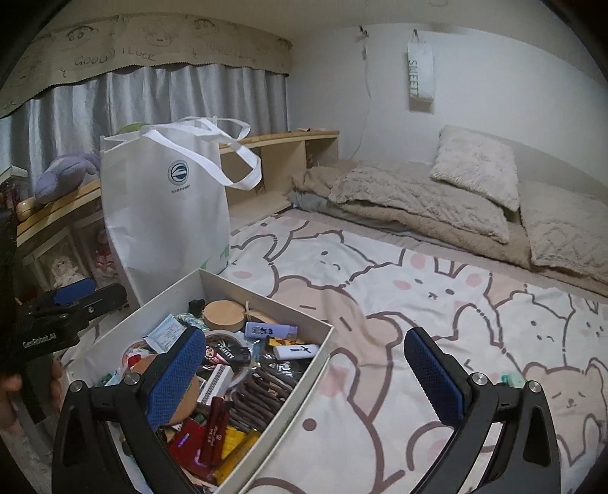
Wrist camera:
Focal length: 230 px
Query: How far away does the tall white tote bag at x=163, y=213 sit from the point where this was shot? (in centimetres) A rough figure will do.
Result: 34
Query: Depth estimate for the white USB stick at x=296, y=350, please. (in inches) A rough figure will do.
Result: 12
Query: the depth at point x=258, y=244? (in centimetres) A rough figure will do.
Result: 68
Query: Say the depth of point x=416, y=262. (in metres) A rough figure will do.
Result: 0.60
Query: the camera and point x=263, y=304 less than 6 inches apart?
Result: no
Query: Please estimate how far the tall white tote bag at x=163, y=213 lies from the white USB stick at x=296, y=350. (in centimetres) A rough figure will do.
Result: 31
